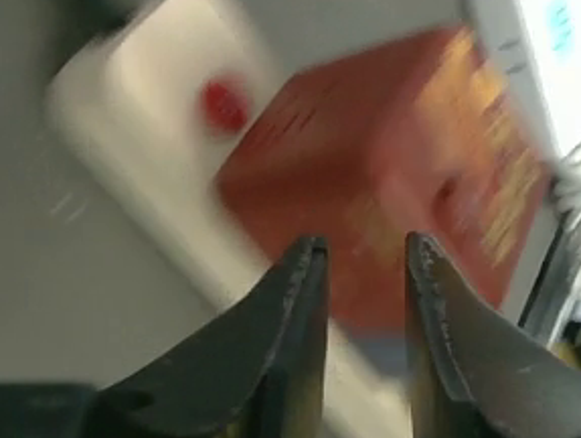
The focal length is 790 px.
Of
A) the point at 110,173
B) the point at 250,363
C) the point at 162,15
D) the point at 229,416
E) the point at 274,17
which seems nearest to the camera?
the point at 229,416

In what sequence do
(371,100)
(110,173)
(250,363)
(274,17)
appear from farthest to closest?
(274,17) > (110,173) > (371,100) > (250,363)

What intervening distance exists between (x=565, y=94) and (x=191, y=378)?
34.7cm

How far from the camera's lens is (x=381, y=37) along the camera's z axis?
31.8 centimetres

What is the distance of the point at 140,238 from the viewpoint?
9.35 inches

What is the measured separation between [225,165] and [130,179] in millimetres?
26

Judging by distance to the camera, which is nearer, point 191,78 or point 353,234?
point 353,234

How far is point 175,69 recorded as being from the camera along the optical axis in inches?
8.01

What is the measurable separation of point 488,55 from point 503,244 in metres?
0.210

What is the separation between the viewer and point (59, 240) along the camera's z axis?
21.8 cm

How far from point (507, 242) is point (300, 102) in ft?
0.200

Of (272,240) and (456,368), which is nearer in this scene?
(456,368)

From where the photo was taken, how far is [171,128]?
200 millimetres

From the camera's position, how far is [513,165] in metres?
0.194

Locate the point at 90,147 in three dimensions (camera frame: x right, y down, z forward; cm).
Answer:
(-5.5, -2.0, 22.1)

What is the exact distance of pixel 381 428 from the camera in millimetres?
302

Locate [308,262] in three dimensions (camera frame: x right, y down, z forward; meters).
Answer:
(0.003, 0.007, 0.128)

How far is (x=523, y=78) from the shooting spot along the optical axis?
373mm

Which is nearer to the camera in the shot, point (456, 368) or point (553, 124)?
point (456, 368)

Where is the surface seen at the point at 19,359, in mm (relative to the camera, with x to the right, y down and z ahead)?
(-69, 36, 212)

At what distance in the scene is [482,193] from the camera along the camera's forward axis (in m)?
0.184

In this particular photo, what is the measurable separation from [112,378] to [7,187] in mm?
63

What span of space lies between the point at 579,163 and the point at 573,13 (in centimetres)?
8.3
